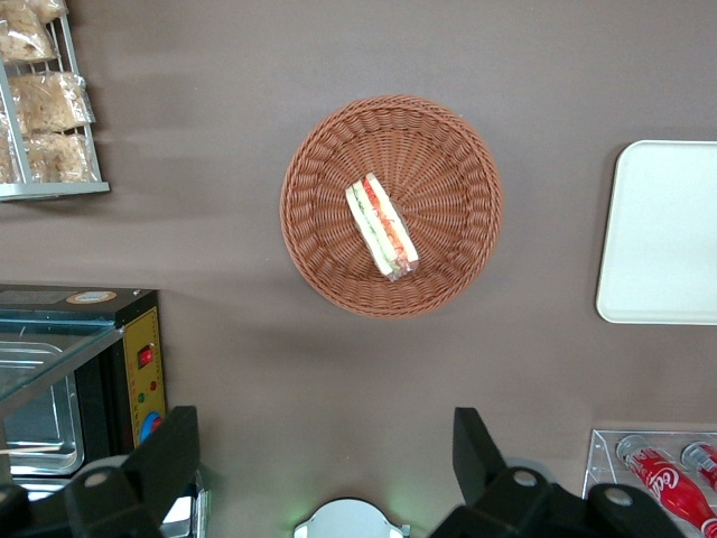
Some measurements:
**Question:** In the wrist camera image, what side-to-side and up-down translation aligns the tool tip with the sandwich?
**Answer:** 3.9 cm to the right, then 4.6 cm up

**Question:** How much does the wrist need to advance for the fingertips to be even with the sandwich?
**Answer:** 39.1 cm

